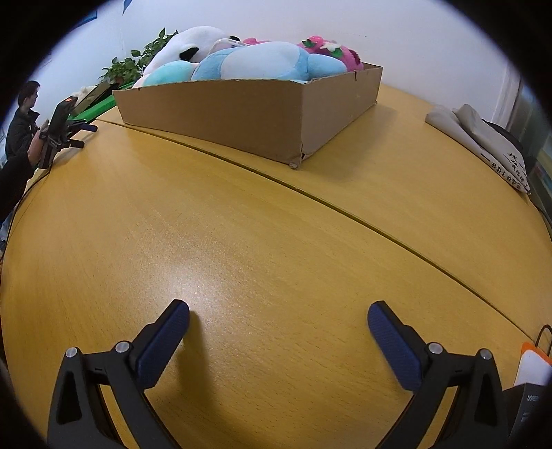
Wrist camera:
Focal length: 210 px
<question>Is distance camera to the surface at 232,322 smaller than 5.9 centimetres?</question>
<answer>no</answer>
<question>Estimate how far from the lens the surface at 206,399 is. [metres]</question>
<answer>0.083 metres</answer>
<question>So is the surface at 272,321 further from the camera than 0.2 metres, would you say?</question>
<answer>no</answer>
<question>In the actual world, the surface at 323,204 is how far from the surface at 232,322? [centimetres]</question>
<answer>10.9 centimetres</answer>
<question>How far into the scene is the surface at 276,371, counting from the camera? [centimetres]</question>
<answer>9.3 centimetres</answer>
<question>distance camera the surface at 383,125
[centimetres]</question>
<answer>27.5 centimetres</answer>
